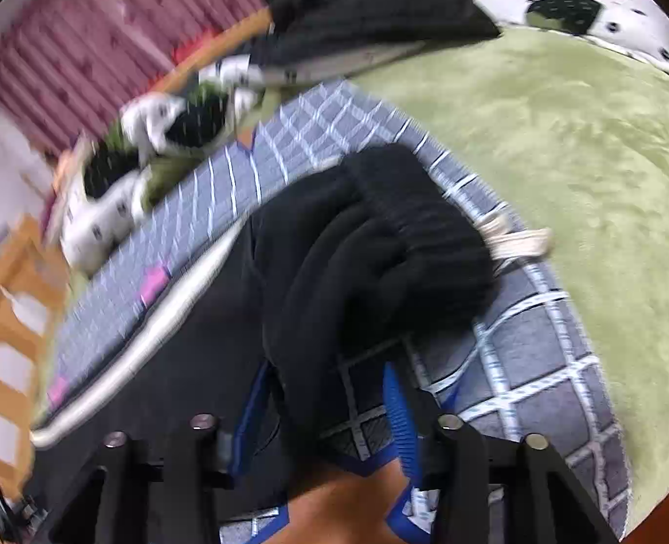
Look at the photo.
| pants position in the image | (x=370, y=258) |
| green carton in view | false |
